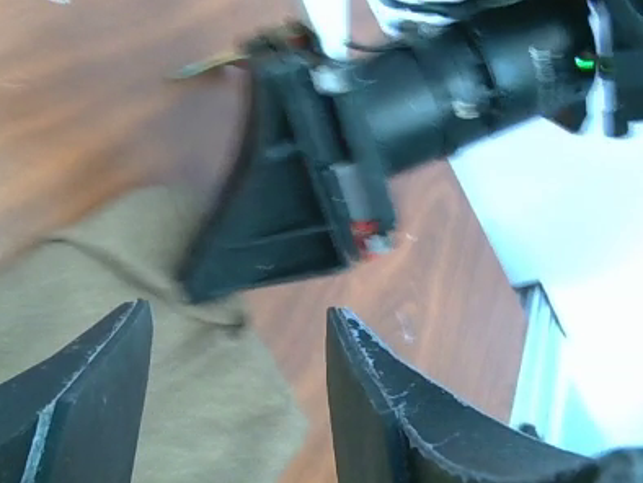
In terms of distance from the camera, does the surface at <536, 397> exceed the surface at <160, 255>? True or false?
True

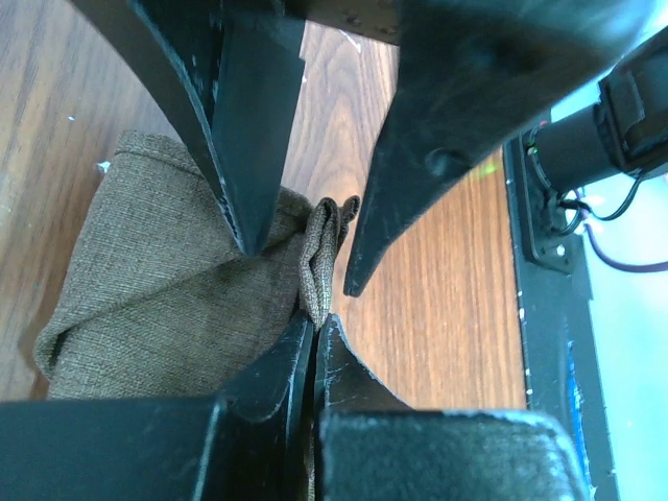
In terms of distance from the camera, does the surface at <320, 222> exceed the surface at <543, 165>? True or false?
False

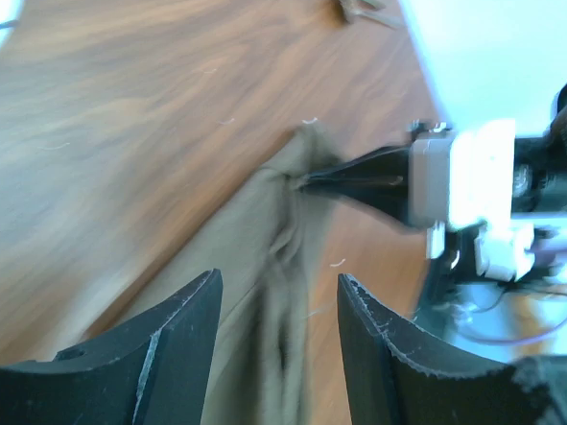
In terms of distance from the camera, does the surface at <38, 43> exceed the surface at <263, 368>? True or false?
False

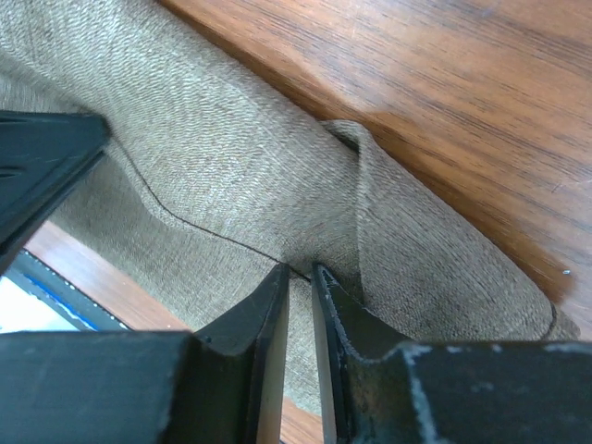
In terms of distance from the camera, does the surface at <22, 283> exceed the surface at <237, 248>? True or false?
True

